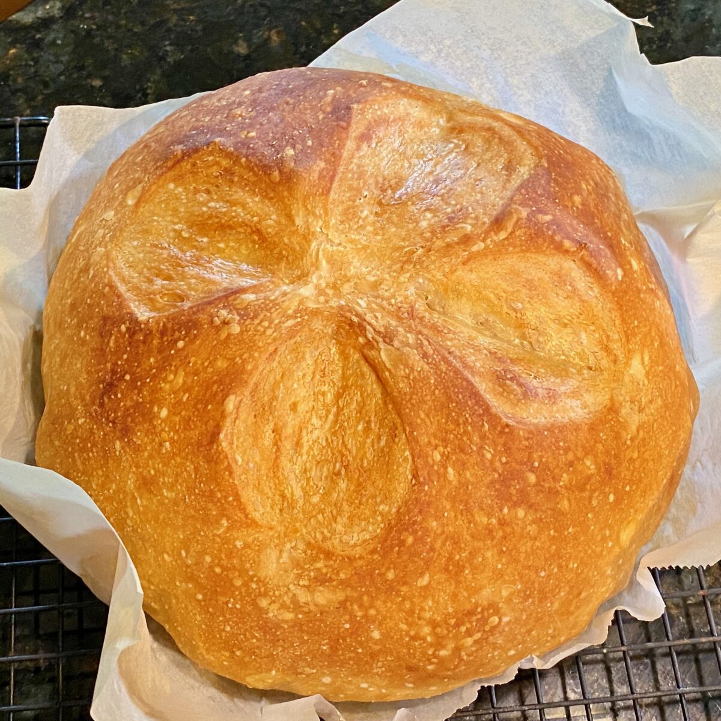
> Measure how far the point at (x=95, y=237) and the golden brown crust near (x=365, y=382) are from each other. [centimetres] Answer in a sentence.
I'd say 11.5 cm.
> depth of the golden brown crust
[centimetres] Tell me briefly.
Maybe 39.1 cm.
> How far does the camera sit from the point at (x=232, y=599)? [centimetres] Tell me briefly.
Looks like 38.6 cm.
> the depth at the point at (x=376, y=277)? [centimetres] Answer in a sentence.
I'd say 39.5 cm.
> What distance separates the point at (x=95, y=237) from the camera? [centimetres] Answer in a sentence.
Its depth is about 41.7 cm.
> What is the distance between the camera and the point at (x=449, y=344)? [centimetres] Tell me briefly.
38.7 cm or so.
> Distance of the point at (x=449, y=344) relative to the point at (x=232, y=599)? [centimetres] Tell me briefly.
Close to 11.3 cm.
